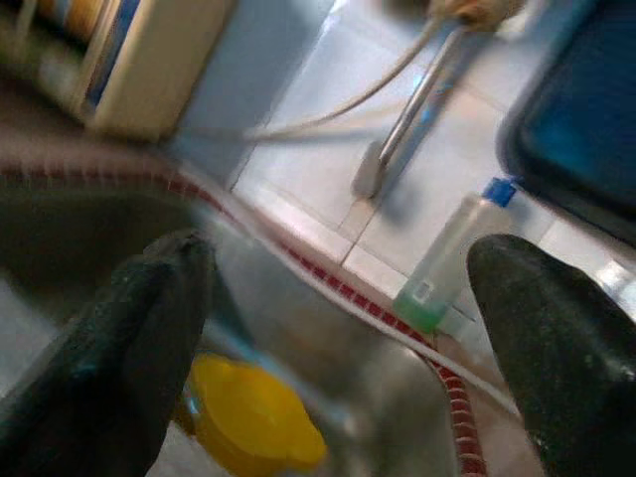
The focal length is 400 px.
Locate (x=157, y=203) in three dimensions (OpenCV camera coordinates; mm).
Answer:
(-187, -34, 466)

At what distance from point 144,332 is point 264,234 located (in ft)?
1.42

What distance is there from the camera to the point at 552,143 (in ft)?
1.43

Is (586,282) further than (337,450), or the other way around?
(337,450)

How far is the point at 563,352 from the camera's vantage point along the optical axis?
66mm

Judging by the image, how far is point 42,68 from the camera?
0.43m

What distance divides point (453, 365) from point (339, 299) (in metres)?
0.14

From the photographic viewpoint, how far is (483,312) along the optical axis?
9.4cm

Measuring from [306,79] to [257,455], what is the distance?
1.470 feet

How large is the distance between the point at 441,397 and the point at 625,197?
0.915 ft

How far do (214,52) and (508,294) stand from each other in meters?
0.58

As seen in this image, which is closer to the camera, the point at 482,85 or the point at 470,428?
the point at 470,428

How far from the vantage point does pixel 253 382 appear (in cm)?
41.0

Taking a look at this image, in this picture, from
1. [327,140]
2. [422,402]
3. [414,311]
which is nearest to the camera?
[422,402]

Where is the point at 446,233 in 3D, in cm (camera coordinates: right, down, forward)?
(15.3, 0.1, 47.4)

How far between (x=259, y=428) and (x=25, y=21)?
0.48 m

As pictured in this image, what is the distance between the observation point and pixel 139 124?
47.6 centimetres

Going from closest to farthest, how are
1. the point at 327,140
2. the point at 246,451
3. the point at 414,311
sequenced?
1. the point at 246,451
2. the point at 414,311
3. the point at 327,140

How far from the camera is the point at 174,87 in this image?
1.653 feet

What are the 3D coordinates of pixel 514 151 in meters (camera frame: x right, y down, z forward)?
(0.230, -0.094, 0.464)

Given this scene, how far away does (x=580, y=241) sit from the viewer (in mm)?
488

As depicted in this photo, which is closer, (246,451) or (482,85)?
(246,451)

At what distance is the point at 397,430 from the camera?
0.41m
